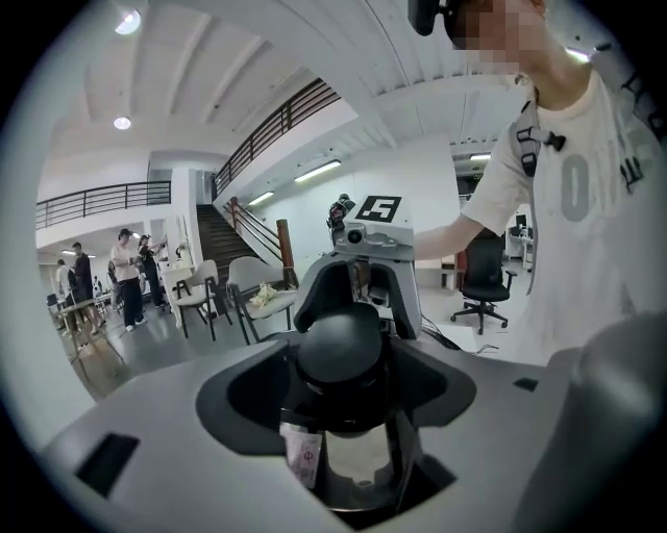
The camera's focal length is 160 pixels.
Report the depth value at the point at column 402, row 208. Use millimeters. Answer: Roughly 186 millimeters.
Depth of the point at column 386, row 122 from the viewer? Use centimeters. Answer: Roughly 205.4 centimeters.
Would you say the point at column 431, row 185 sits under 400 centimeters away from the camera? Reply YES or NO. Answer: YES.
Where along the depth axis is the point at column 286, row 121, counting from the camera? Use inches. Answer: Roughly 97.9 inches.
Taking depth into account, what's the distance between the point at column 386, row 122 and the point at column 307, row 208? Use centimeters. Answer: Roughly 274.6 centimeters.
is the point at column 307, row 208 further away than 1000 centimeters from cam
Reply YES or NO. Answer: NO.
